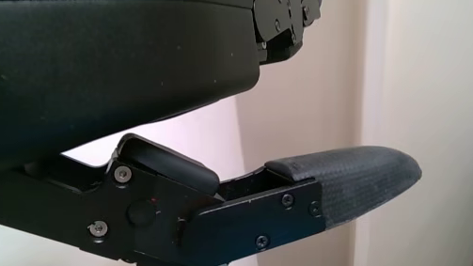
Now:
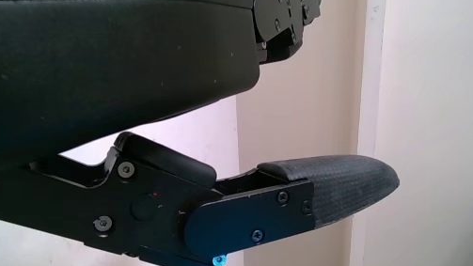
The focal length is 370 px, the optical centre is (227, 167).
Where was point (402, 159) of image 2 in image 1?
[411, 86]
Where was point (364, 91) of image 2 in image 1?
[369, 18]
